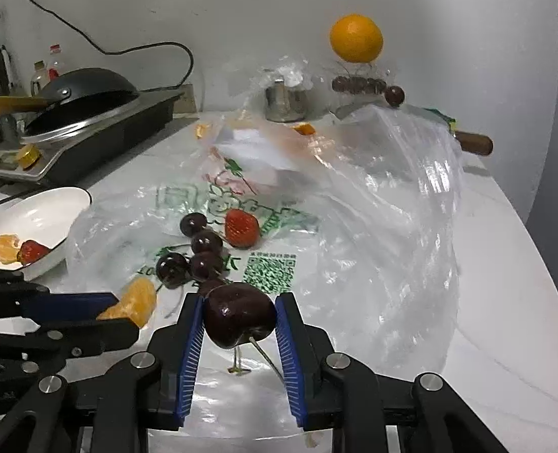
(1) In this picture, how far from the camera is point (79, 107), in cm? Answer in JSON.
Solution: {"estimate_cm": 50.0}
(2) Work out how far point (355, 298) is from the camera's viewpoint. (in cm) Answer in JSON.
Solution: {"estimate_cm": 22.0}
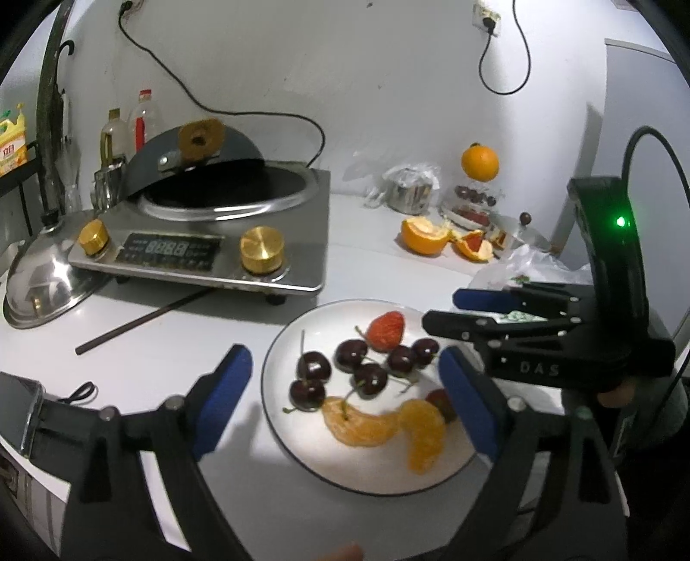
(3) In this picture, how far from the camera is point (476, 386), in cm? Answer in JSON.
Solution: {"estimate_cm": 8.2}
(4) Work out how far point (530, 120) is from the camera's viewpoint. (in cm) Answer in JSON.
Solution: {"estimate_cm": 56.8}
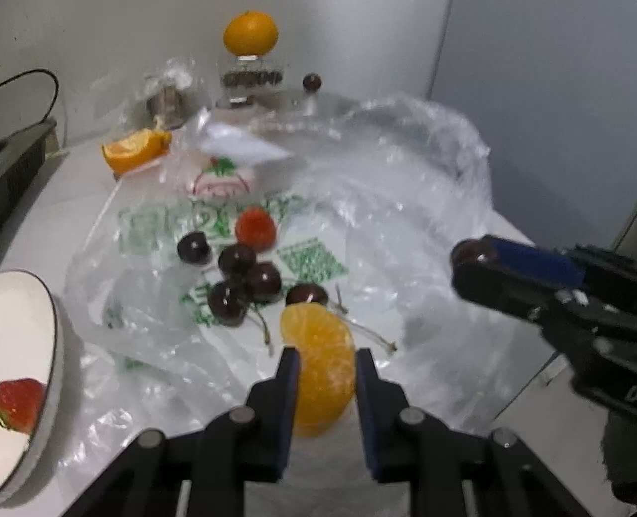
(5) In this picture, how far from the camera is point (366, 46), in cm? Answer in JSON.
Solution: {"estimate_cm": 63.4}
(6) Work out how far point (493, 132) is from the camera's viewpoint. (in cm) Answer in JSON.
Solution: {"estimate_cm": 46.2}
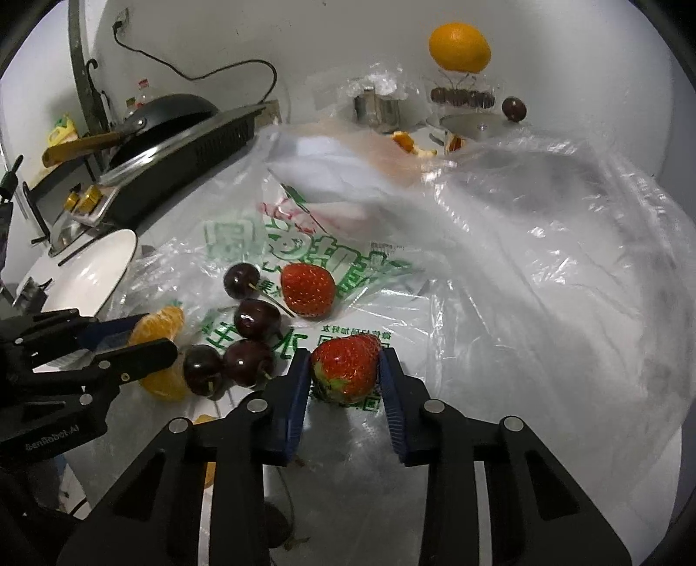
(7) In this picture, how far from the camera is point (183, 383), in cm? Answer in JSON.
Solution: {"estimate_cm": 12.9}
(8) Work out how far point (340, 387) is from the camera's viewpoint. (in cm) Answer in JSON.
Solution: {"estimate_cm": 10.7}
